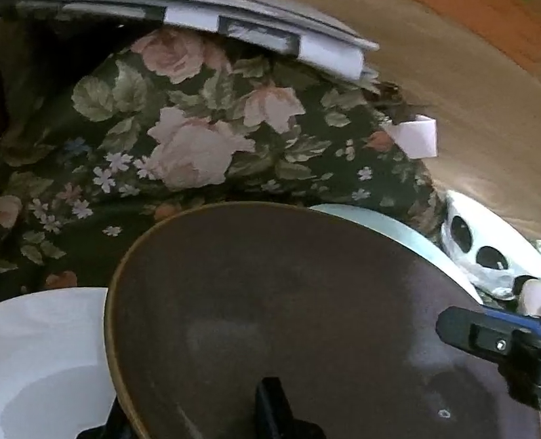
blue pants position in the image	not in frame
